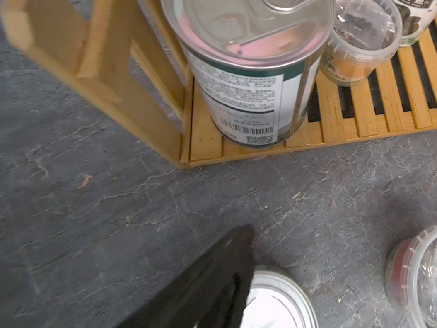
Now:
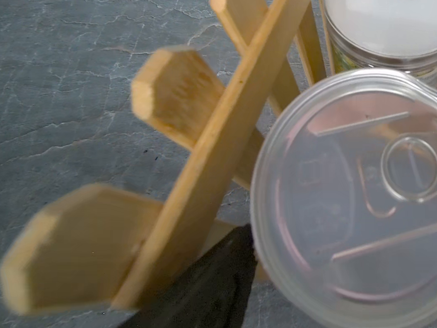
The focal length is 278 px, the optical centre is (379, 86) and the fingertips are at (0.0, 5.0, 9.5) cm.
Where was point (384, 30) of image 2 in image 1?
out of view
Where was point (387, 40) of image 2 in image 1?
out of view
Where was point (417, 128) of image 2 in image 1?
out of view
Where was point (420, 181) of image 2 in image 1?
[288, 2]
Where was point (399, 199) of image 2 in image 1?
[275, 12]
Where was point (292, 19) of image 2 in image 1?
out of view
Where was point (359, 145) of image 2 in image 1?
out of view
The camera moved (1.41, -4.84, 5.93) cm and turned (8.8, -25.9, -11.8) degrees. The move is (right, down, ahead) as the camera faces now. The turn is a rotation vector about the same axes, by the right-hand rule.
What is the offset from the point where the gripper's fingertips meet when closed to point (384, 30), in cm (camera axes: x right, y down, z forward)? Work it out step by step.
In image 1: out of view, so can't triangulate
Depth by eye ≈ 14.7 cm
Right of the camera ≈ 0.2 cm
Down from the camera ≈ -2.8 cm
Offset = (right, down, depth) - fingertips = (0.2, -2.8, 14.7) - (0.0, 5.0, 9.5) = (0.2, -7.8, 5.2) cm
Would the fingertips close on that exact spot? no
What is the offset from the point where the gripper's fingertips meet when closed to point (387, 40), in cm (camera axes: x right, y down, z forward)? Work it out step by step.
In image 1: out of view, so can't triangulate
Depth by eye ≈ 14.3 cm
Right of the camera ≈ 0.4 cm
Down from the camera ≈ -2.2 cm
Offset = (right, down, depth) - fingertips = (0.4, -2.2, 14.3) - (0.0, 5.0, 9.5) = (0.4, -7.2, 4.8) cm
Would the fingertips close on that exact spot? no
